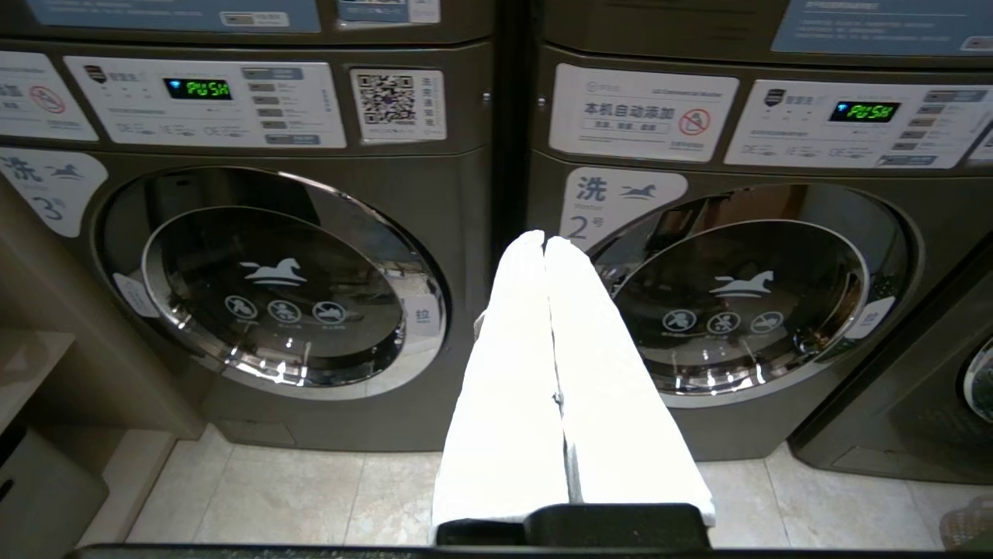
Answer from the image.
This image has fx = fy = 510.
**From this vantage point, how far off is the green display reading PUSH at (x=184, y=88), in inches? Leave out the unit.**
22.8

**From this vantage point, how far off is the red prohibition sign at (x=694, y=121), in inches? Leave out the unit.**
23.1

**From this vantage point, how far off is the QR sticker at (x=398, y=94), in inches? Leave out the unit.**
23.1

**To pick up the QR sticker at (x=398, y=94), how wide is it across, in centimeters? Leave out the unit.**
10.1

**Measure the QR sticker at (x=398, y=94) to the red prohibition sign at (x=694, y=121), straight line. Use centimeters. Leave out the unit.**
34.3

